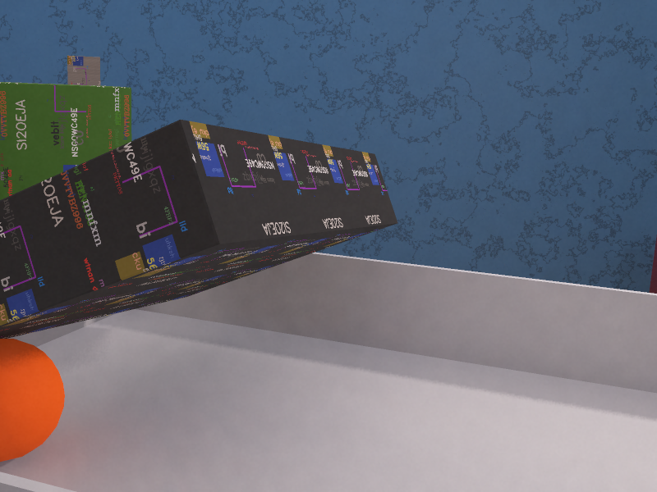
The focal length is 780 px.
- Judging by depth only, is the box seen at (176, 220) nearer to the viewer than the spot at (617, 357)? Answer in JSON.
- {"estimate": true}
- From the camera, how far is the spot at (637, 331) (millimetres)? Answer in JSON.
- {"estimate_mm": 558}
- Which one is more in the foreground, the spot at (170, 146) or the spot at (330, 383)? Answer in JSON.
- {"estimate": "spot at (170, 146)"}
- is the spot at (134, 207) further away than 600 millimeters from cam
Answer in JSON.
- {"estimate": false}
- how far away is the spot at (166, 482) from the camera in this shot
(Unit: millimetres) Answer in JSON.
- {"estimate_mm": 405}
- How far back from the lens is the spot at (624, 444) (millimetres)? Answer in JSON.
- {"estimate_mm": 475}
